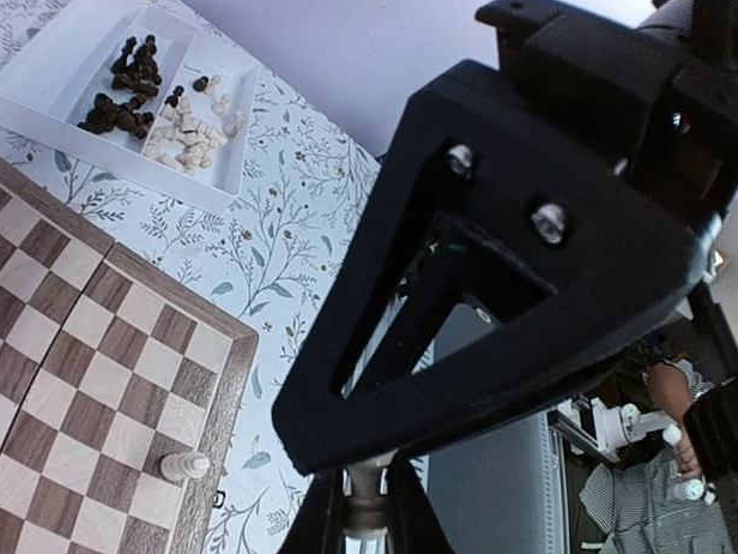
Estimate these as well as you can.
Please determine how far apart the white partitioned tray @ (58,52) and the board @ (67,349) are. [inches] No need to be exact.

Approximately 13 in.

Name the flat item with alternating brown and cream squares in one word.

Chessboard

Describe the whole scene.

A black gripper fills much of the view above a table with a leafy patterned covering. A brown and cream chessboard with a single light piece in view lies at the left, and a white tray of dark and light chess pieces sits behind it. At the lower right, part of a person in striped clothing can be seen next to some white equipment.

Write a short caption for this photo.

A black robot gripper hovers beside a wooden chessboard and a tray of chess pieces.

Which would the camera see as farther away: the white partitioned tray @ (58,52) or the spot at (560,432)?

The spot at (560,432).

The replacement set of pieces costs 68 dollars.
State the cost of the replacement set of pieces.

68 dollars

